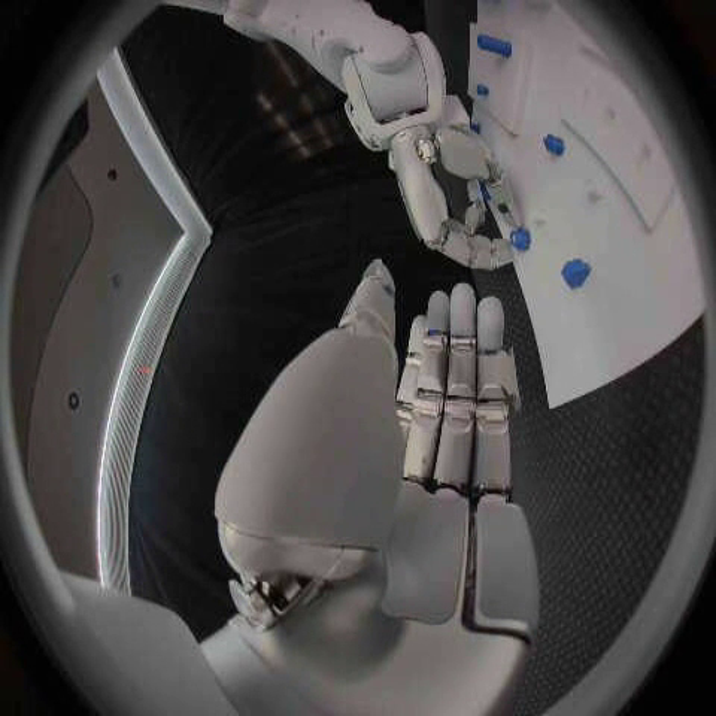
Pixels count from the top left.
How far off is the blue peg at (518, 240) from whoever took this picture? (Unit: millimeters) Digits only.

183

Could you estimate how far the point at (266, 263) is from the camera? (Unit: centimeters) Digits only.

105.7

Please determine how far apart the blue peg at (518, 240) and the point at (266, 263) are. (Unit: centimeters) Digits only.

118.9

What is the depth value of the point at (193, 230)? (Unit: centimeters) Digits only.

115.7

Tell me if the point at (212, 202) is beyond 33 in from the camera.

Yes.

